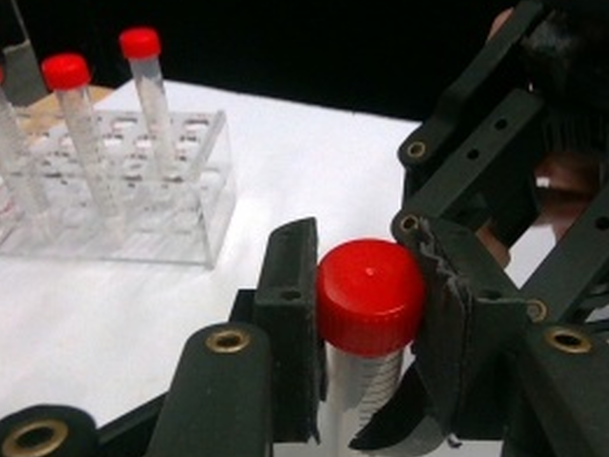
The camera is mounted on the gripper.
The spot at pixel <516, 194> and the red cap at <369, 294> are 3.4 inches apart.
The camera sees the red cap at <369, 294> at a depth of 3.2 inches.
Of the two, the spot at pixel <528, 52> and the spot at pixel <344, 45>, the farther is the spot at pixel <344, 45>.
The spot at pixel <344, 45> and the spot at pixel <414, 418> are 39.1 inches apart.
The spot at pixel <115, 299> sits 12.2 inches from the camera.
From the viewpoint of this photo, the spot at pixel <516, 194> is 5.7 inches away.
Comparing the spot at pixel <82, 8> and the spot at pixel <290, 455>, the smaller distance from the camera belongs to the spot at pixel <290, 455>.
